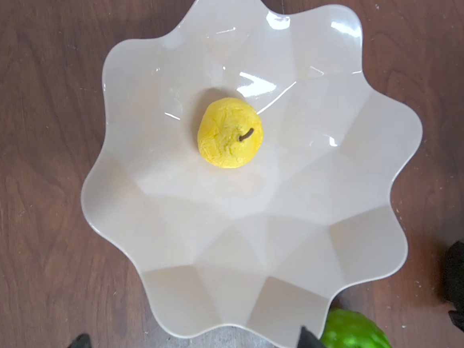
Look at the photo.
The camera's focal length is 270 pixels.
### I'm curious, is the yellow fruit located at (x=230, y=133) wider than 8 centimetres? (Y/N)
N

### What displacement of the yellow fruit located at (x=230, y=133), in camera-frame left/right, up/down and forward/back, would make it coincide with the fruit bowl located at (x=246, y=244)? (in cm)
1.9 centimetres right; 8.8 centimetres down; 3.5 centimetres forward

